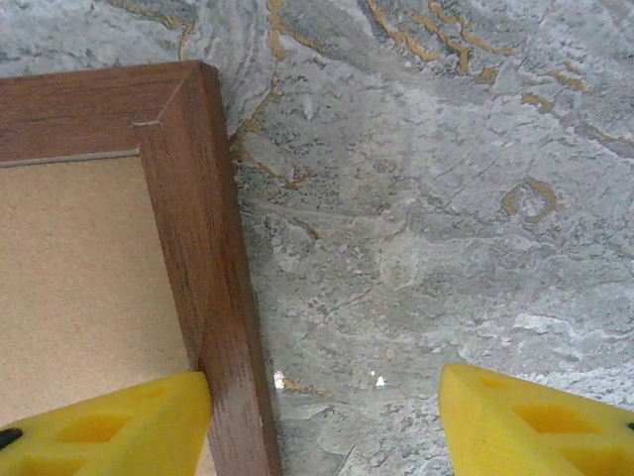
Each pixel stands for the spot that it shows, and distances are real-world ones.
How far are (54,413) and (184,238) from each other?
0.039 metres

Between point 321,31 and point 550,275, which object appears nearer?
point 321,31

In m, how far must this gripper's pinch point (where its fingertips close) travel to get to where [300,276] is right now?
0.028

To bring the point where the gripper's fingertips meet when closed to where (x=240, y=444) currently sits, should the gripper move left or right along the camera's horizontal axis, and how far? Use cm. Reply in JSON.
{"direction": "left", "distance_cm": 2.2}

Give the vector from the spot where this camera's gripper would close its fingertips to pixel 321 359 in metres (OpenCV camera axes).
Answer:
(0.000, -0.001, 0.017)

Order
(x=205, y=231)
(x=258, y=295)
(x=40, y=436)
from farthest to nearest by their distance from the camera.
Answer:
1. (x=258, y=295)
2. (x=205, y=231)
3. (x=40, y=436)

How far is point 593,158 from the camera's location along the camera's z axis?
97 mm

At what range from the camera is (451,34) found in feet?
0.283

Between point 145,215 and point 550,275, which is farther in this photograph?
point 550,275

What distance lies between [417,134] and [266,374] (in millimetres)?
77

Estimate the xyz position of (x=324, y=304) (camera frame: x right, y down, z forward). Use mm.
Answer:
(2, 18, 105)

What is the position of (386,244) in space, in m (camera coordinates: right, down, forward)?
(0.018, 0.002, 0.101)

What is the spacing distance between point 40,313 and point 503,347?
0.411 feet

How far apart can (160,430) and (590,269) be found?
114 millimetres

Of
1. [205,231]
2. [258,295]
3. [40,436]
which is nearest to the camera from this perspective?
[40,436]

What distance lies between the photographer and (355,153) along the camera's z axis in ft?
0.305

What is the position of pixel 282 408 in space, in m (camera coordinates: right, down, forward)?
(-0.011, 0.050, 0.115)

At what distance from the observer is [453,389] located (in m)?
0.084

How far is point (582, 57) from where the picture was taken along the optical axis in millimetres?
89

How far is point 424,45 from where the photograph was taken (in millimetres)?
87

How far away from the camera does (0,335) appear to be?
0.318 feet

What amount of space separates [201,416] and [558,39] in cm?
12.0

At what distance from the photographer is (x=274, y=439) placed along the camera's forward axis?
11.3cm

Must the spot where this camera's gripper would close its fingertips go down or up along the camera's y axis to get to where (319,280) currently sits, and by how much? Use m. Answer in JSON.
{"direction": "up", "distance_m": 0.024}

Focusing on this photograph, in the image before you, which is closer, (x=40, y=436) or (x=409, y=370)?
(x=40, y=436)

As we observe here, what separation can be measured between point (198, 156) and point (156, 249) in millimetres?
22

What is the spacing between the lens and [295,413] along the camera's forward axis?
0.115 meters
